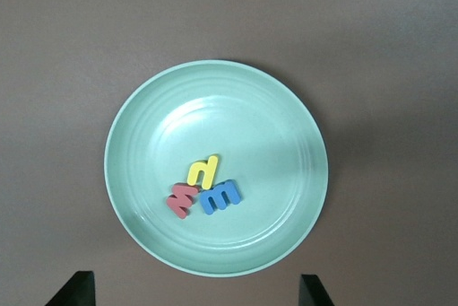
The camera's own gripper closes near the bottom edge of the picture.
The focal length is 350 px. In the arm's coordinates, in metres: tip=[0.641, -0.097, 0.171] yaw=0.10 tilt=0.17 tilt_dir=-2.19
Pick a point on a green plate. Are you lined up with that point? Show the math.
Green plate: pixel (262, 152)
Going straight down, the gripper lands at: (228, 189)
Gap right in the picture ≈ 0.031 m
Gap up in the picture ≈ 0.034 m
Picture right, in the arm's axes = (cos(yaw), sin(yaw)) = (cos(0.10), sin(0.10)) = (0.995, 0.100)
Picture up, in the arm's axes = (-sin(yaw), cos(yaw)) = (-0.100, 0.995)
Move = gap right × picture right + gap up × picture up = 0.031 × (0.995, 0.100) + 0.034 × (-0.100, 0.995) = (0.027, 0.037) m
New position = tip + move = (0.641, -0.097) + (0.027, 0.037) = (0.668, -0.060) m
Distance to move = √(0.027² + 0.037²) = 0.046 m
Lined up (within 0.02 m)? 0.046 ≥ 0.02, so no
